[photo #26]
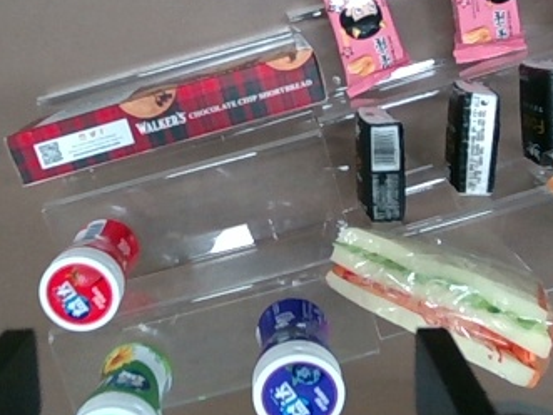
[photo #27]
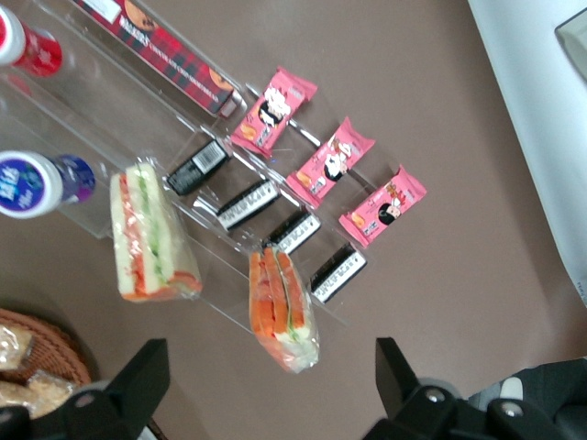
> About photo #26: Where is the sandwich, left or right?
Right.
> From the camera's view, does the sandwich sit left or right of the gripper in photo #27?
Left.
